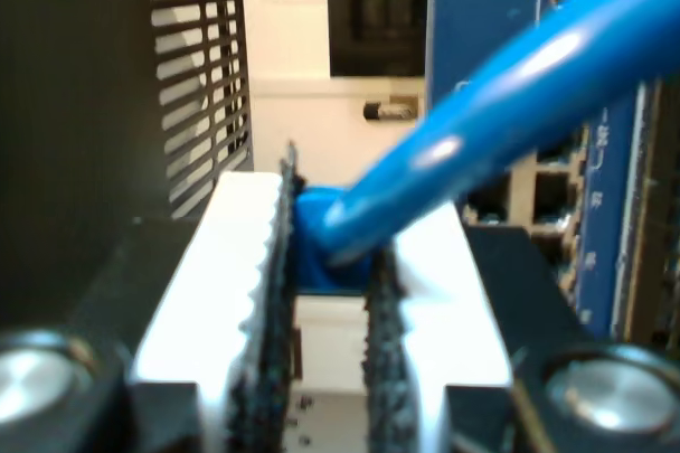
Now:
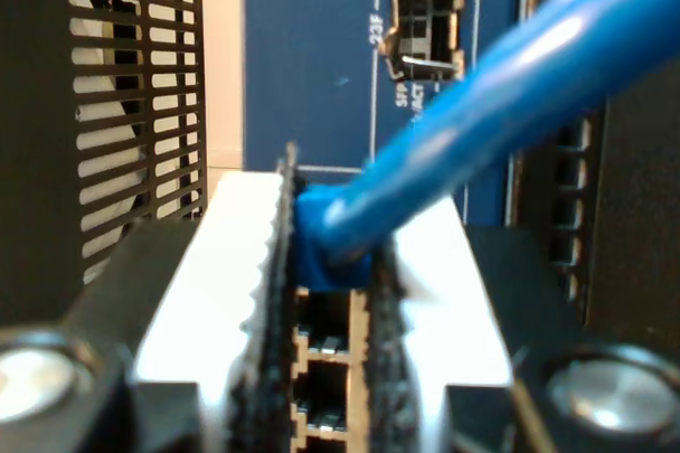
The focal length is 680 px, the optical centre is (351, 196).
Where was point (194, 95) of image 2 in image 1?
[236, 25]
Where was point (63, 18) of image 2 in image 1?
out of view
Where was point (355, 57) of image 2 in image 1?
out of view
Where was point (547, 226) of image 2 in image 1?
[677, 116]
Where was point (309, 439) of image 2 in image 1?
hidden
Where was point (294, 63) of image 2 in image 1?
[474, 0]
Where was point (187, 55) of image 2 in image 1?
out of view
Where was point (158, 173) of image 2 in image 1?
[216, 102]
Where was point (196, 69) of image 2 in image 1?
[237, 0]
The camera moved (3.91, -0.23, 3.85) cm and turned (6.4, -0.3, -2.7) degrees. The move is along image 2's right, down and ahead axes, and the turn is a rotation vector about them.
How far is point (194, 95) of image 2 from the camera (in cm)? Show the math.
Match in image 1: (236, 25)
Lens distortion: small
Corrected for the turn = (236, 25) rotated by (-6.4, 0.3, 2.7) degrees = (248, 99)
Parallax in x = 248 − 194 = 54 px
Pixels from centre = 248 − 351 = -103 px
Depth = (focal length × move right − pixels from centre × move ahead) / parallax = (680 × 3.91 − (-103) × 3.85) / 54 = (2658.8 − (-396.55)) / 54 = 3055.35 / 54 = 56.6 cm
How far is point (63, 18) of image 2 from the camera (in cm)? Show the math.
Match in image 1: out of view, so can't triangulate
Depth by eye ≈ 34.6 cm
